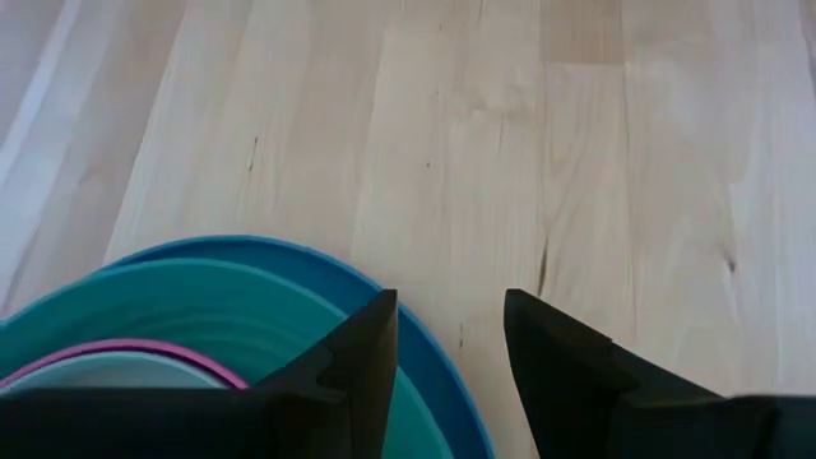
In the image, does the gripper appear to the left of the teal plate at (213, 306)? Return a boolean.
False

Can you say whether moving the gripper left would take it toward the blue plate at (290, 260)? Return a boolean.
True

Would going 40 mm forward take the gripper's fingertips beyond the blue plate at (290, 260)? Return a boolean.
False

